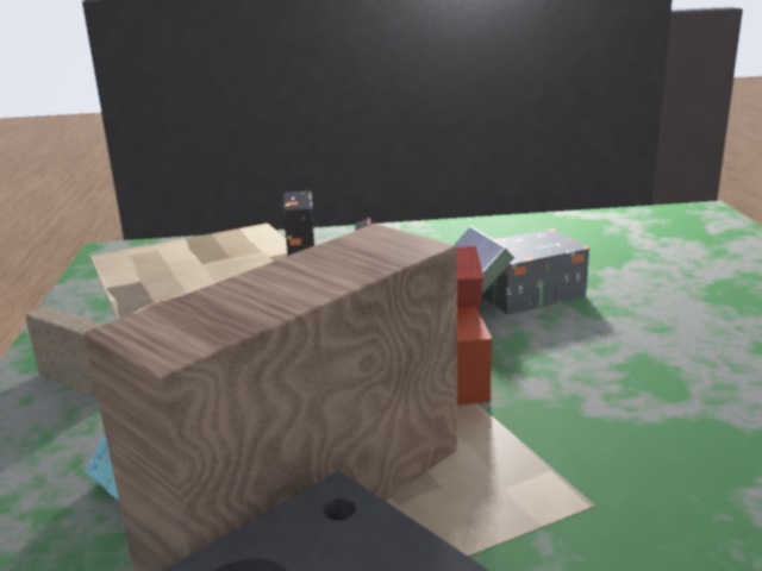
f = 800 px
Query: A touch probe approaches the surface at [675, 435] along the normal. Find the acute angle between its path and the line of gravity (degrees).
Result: 0
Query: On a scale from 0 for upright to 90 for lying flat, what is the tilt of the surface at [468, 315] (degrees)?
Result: 90
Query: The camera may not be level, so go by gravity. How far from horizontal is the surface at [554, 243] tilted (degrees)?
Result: 0
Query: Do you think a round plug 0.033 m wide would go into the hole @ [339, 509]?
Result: No.
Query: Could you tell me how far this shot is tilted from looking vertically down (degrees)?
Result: 67
